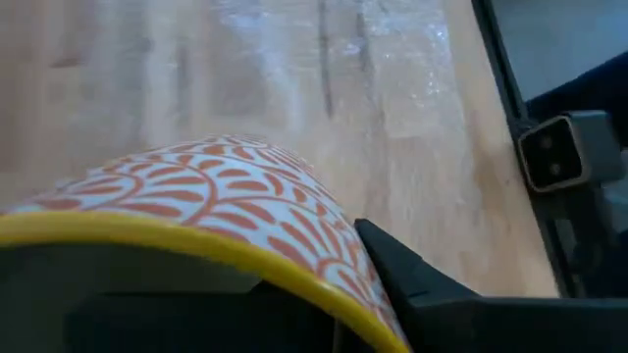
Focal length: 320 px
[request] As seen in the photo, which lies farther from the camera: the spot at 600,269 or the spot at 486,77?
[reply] The spot at 486,77
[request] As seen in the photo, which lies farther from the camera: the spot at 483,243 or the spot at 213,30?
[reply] The spot at 213,30
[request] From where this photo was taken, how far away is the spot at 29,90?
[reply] 24.8 centimeters
